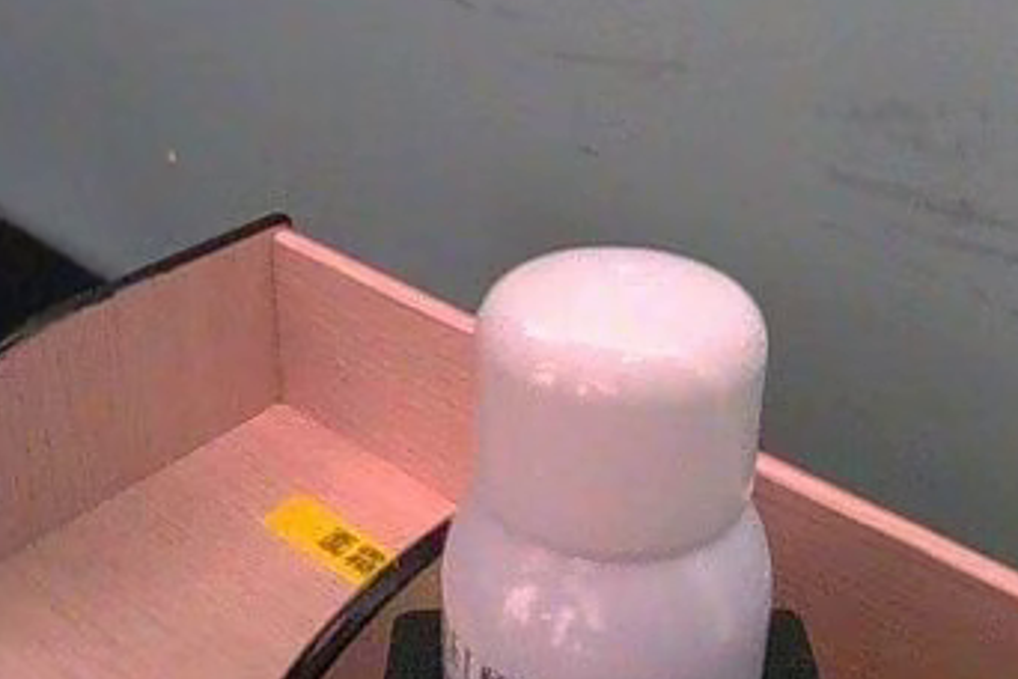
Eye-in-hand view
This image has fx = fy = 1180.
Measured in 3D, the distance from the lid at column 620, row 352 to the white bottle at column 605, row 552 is 0.9 in.
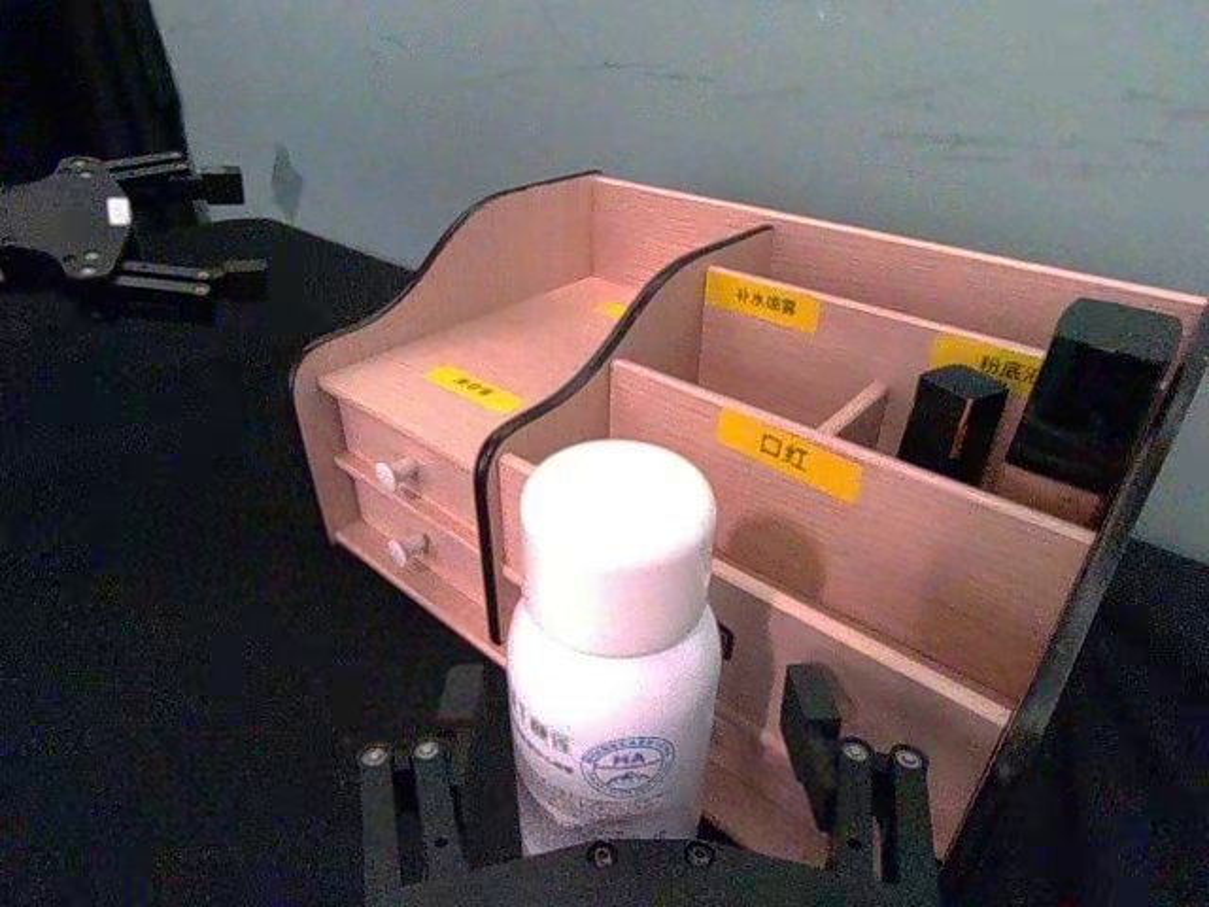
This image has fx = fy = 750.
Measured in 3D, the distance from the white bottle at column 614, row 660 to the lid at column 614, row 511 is 1.1 in.
